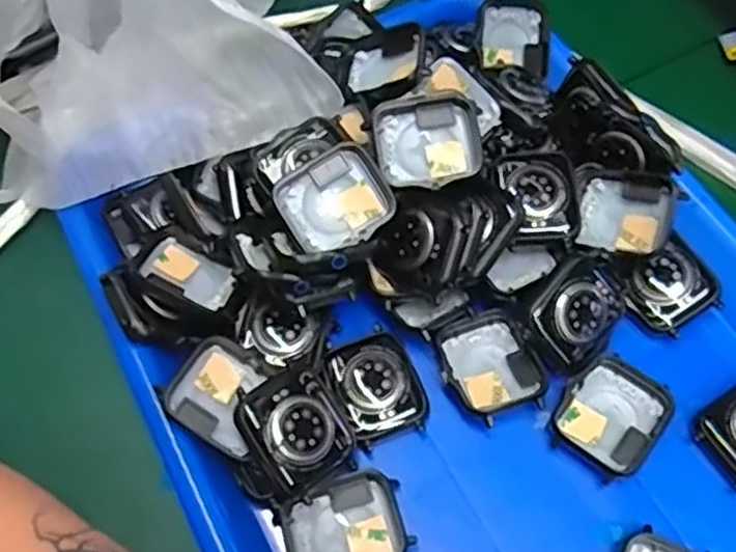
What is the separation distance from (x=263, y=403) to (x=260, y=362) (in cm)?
2.1

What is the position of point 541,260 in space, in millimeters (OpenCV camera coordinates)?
(75, -7, 323)

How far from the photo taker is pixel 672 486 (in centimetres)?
29.0

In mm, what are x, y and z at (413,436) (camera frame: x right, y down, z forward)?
(18, 65, 303)

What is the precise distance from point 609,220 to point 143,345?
202 millimetres

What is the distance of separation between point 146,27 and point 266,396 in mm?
189

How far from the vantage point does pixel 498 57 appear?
1.176 feet

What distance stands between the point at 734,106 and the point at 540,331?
0.623ft

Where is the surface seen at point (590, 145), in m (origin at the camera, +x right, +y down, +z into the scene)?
(0.098, -0.058, 0.330)

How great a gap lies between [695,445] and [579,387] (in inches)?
1.93

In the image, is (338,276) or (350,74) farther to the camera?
(350,74)

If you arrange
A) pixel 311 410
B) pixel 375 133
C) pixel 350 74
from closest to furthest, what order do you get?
pixel 311 410, pixel 375 133, pixel 350 74

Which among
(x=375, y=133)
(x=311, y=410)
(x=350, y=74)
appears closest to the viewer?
(x=311, y=410)

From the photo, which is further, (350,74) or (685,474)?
(350,74)

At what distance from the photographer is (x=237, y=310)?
312mm

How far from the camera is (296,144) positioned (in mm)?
306

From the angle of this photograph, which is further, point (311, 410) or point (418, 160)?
point (418, 160)

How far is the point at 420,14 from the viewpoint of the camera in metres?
0.38

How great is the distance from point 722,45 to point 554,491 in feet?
0.87

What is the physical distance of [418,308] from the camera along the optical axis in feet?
1.05

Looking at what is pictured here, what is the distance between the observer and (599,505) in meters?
0.29

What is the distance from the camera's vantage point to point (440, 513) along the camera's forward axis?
291mm

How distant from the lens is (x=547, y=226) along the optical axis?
0.31 meters
